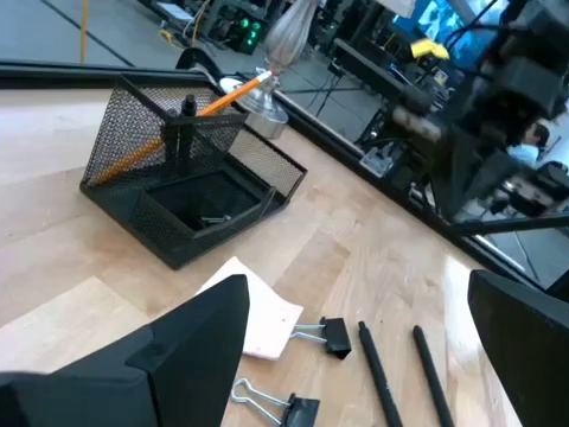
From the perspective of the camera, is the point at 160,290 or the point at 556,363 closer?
the point at 556,363

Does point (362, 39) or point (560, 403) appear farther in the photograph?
point (362, 39)

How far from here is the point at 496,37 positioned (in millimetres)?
363

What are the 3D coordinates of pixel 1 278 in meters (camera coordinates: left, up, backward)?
(0.156, -0.036, -0.227)

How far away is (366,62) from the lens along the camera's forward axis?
1.290m

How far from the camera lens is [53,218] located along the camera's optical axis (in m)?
0.279

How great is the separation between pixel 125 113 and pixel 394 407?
0.295 meters

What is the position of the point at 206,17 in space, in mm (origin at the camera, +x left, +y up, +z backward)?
(695, 1782, -3566)

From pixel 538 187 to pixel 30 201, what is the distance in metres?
0.419

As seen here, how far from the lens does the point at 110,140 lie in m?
0.292

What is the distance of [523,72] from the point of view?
0.303 meters

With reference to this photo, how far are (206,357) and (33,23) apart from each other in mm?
3007

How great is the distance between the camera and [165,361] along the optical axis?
6.3 centimetres

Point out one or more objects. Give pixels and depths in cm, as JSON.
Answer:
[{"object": "organizer", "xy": [181, 167], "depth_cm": 33.0}]

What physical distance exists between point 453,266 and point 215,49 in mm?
3505

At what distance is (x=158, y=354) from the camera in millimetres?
65

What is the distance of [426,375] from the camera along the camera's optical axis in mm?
343

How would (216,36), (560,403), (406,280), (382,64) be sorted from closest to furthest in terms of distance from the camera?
(560,403), (406,280), (382,64), (216,36)
